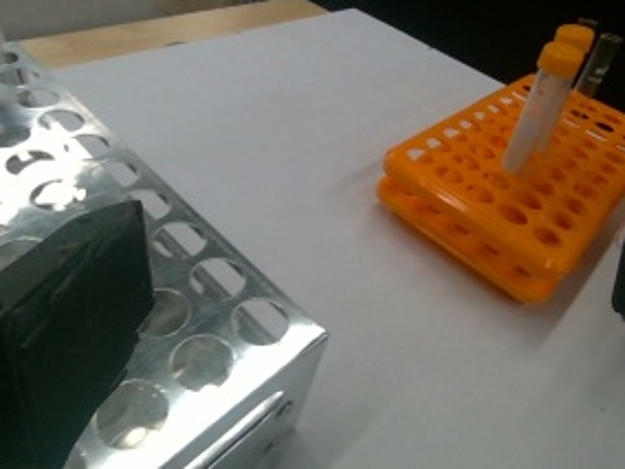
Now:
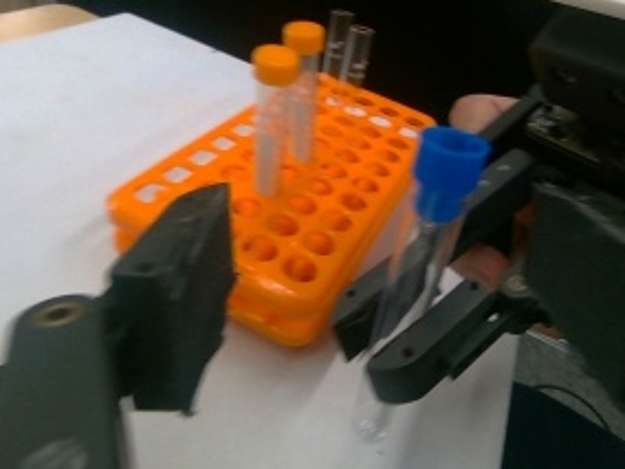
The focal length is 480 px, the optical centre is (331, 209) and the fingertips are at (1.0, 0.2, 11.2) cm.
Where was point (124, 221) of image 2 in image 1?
[398, 172]
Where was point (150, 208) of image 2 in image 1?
[419, 166]
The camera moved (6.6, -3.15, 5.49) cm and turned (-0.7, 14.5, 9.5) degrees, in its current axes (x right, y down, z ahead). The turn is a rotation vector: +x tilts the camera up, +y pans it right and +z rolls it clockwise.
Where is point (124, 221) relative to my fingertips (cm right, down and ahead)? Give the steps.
Match in image 1: (398, 172)
Lens distortion: small
Without the rotation = (398, 172) rotated by (0.7, -14.5, -9.5) degrees = (269, 166)
Shift in x = 269 - 124 = 145 px
Pixels from centre = 269 - 331 = -62 px
Depth = (focal length * move right - pixels from centre * move ahead) / shift = (480 * 6.6 - (-62) * 5.49) / 145 = (3168 - (-340.38)) / 145 = 3508.38 / 145 = 24.2 cm
Right of the camera = (x - centre x) * depth / focal length = (124 - 331) * 24.2 / 480 = -10.4 cm
Down from the camera = (y - centre y) * depth / focal length = (221 - 209) * 24.2 / 480 = 0.6 cm
Offset = (right, down, depth) - fingertips = (-10.4, 0.6, 24.2) - (1.0, 0.2, 11.2) = (-11.4, 0.4, 13.0) cm
Between the fingers? no
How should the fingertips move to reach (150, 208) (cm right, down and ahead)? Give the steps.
Match in image 1: (419, 166)
Lens distortion: small
Without the rotation = (419, 166) rotated by (0.7, -14.5, -9.5) degrees = (288, 157)
Shift in x = 288 - 150 = 138 px
Pixels from centre = 288 - 331 = -43 px
Depth = (focal length * move right - pixels from centre * move ahead) / shift = (480 * 6.6 - (-43) * 5.49) / 138 = (3168 - (-236.07)) / 138 = 3404.07 / 138 = 24.7 cm
Right of the camera = (x - centre x) * depth / focal length = (150 - 331) * 24.7 / 480 = -9.3 cm
Down from the camera = (y - centre y) * depth / focal length = (208 - 209) * 24.7 / 480 = -0.1 cm
Offset = (right, down, depth) - fingertips = (-9.3, -0.1, 24.7) - (1.0, 0.2, 11.2) = (-10.3, -0.3, 13.5) cm
Between the fingers? no
